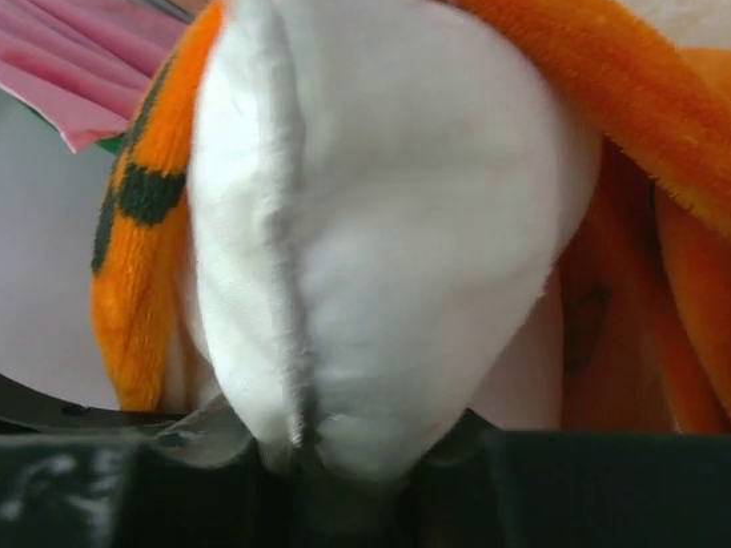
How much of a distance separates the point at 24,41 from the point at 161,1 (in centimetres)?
21.3

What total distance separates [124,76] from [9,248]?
0.300 m

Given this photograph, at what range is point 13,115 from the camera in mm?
651

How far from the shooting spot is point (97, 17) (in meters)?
0.530

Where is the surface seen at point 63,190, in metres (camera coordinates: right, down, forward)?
(-0.402, -0.111, 0.682)

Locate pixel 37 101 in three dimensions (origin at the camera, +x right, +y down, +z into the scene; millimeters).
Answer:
(-262, -138, 408)

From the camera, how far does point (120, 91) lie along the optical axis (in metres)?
0.496

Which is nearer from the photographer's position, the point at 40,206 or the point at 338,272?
the point at 338,272

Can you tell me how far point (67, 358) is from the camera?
2.247ft

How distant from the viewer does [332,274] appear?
7.3 centimetres

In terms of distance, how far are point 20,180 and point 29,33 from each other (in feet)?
0.837

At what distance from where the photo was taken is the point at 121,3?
57.5 centimetres

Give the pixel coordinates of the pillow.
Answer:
(370, 218)

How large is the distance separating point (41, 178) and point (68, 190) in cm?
3.4

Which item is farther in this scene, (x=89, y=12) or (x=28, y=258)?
(x=28, y=258)

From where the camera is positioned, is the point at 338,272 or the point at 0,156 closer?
the point at 338,272

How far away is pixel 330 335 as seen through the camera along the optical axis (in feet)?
0.242

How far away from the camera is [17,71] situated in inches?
16.57
